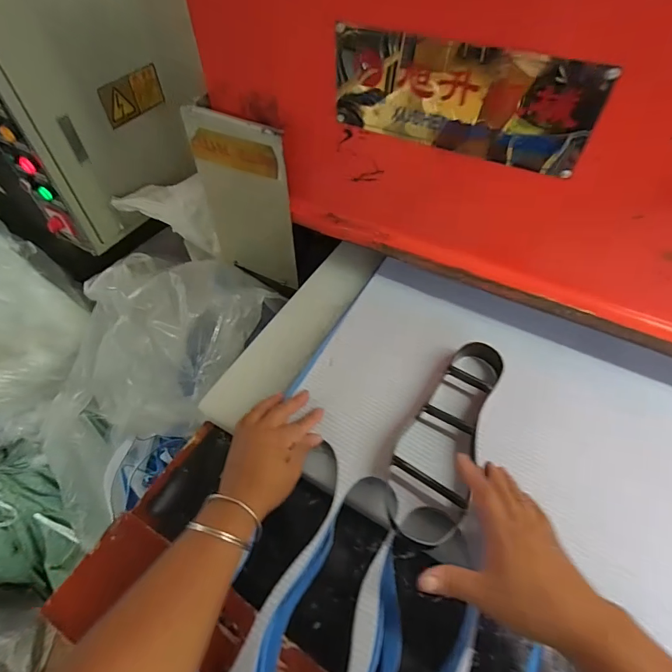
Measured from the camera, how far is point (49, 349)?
97.8 centimetres

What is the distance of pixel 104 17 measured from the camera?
30.70 inches

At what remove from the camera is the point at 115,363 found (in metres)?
0.665

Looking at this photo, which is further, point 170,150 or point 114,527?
point 170,150

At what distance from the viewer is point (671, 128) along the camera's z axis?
35.0cm

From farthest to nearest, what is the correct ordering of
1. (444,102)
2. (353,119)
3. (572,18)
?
(353,119) > (444,102) > (572,18)

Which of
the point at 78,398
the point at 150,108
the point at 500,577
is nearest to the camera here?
the point at 500,577

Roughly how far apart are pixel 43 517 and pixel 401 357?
98.2 centimetres

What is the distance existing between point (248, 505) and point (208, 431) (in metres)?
0.154

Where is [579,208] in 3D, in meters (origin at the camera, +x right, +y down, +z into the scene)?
(0.261, -0.137, 0.436)

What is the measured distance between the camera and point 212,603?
1.116 ft

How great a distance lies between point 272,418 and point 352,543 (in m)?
0.164

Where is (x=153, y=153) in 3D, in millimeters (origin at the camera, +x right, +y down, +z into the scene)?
(-429, -429, 958)

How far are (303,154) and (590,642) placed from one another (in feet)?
1.908

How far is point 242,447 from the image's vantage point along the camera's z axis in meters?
0.446

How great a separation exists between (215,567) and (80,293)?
0.953 metres

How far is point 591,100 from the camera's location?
0.365 metres

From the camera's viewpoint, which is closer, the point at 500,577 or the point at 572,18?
the point at 500,577

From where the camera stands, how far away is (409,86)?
1.430 ft

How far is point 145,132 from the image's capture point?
916 millimetres

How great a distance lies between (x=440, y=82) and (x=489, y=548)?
0.443m

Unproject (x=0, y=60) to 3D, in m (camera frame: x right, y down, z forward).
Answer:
(-0.551, -0.452, 0.669)
